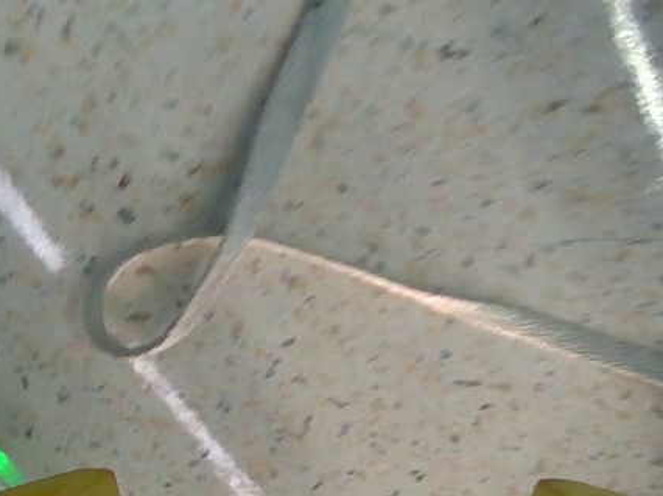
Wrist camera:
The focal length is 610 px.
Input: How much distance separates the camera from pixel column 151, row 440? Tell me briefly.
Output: Measured from the camera, pixel column 151, row 440 is 0.143 m away.
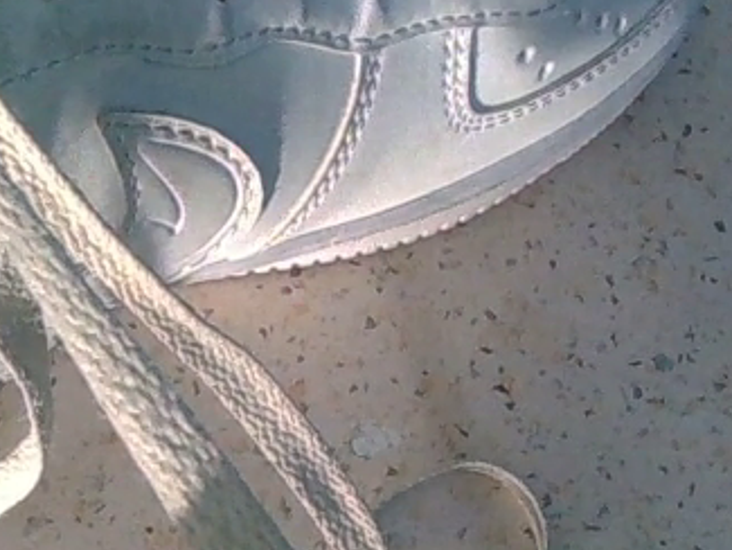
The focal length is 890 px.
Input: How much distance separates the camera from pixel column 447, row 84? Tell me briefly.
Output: Measured from the camera, pixel column 447, row 84 is 0.149 m away.
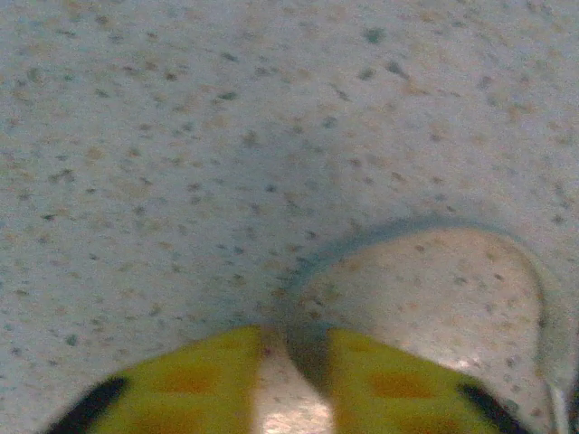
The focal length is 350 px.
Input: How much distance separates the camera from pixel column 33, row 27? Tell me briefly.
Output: Measured from the camera, pixel column 33, row 27 is 0.083 m away.
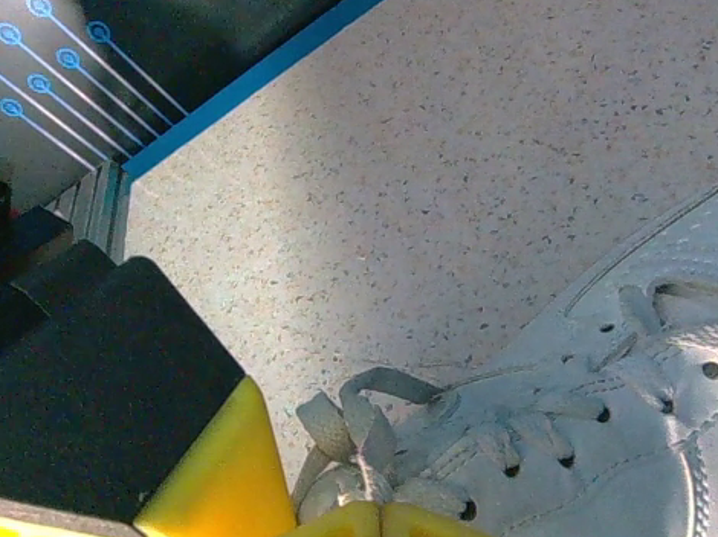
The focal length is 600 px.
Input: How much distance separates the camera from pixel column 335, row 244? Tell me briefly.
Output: Measured from the camera, pixel column 335, row 244 is 0.334 m away.
